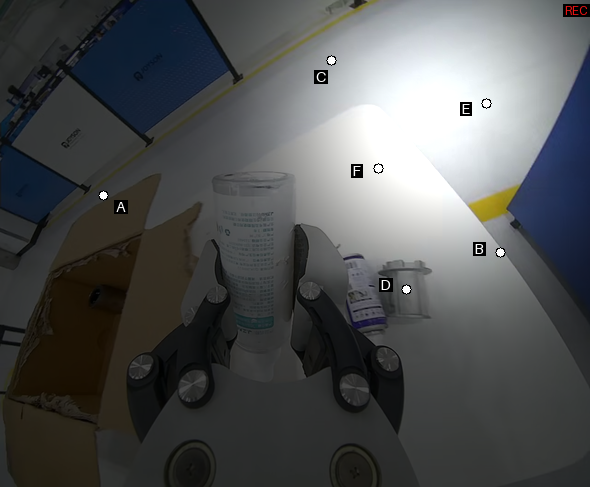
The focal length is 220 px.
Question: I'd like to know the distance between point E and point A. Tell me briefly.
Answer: About 151.8 inches apart.

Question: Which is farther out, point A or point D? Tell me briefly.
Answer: Point A sits farther back.

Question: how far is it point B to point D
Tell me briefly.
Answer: My estimate is 5.1 inches.

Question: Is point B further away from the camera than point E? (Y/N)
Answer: N

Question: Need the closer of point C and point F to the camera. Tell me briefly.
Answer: Point F.

